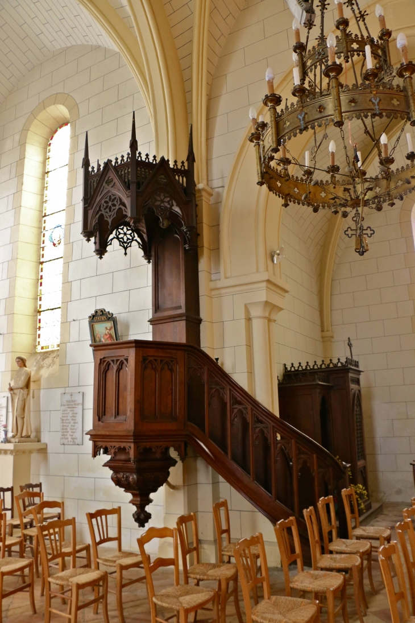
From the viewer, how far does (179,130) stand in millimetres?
6625

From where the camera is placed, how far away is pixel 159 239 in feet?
21.0

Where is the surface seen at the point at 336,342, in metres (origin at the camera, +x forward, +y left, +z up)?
(9.95, -2.50, -0.59)

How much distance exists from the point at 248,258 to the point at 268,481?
2.55 metres

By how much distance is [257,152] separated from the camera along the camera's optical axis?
4.27 m

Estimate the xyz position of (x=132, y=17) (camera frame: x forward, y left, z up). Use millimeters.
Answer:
(6543, 957, 3734)

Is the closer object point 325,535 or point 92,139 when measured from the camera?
point 325,535

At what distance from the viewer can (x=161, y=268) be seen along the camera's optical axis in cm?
633

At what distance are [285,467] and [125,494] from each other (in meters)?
2.12

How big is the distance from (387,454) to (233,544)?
5.58 meters

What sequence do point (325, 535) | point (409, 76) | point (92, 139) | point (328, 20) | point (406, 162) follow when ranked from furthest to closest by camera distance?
point (406, 162) → point (92, 139) → point (328, 20) → point (325, 535) → point (409, 76)

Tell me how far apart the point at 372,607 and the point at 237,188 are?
4.59 meters

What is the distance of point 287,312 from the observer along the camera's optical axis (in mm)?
8281

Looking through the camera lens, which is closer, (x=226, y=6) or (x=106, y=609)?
(x=106, y=609)

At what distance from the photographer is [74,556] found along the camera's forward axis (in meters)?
4.13

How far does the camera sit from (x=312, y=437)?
23.5ft

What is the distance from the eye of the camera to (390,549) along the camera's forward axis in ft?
9.46

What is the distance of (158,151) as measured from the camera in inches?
263

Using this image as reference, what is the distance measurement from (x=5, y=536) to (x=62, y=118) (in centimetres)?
681

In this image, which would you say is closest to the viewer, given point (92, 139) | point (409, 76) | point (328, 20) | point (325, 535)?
point (409, 76)

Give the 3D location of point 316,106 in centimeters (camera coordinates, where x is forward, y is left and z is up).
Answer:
(373, -79, 148)

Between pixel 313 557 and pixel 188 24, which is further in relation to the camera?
pixel 188 24

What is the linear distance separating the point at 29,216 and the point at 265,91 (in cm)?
443
